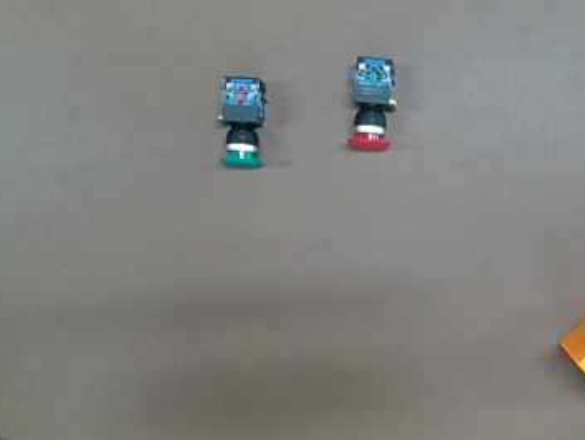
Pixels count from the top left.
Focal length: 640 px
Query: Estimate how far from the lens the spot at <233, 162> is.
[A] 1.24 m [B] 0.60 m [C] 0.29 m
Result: [B]
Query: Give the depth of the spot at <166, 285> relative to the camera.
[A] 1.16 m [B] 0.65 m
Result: [B]
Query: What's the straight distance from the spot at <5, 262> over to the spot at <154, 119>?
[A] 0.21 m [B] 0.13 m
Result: [A]
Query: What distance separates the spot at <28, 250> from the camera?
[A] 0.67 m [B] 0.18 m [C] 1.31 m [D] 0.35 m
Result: [A]
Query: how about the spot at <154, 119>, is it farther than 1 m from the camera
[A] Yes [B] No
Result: [B]
